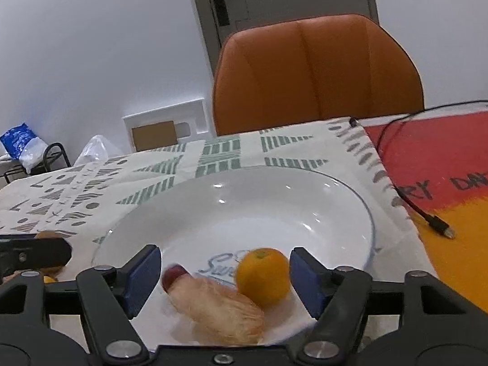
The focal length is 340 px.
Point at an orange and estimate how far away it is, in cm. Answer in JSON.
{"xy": [264, 276], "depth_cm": 19.8}
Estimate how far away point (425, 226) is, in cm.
24.4
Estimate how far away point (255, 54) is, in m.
0.714
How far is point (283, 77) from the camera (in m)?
0.726
